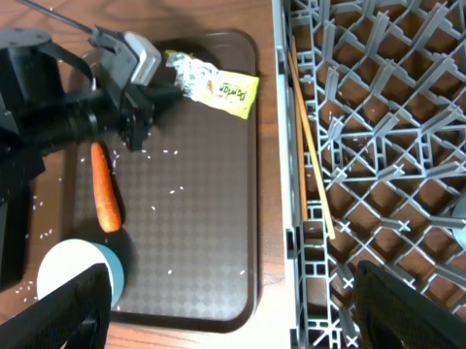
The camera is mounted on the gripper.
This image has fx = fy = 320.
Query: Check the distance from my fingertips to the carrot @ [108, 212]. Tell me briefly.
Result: Something like 389 millimetres.
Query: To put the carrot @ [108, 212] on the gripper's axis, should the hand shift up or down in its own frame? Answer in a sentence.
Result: You'd move down.
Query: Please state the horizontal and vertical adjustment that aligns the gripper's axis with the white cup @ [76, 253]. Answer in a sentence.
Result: Go 218 millimetres left and 209 millimetres down.
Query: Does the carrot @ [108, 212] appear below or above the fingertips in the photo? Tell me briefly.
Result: The carrot @ [108, 212] appears above the fingertips in the photo.
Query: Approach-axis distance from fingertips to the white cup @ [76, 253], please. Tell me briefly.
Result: Around 273 millimetres forward.
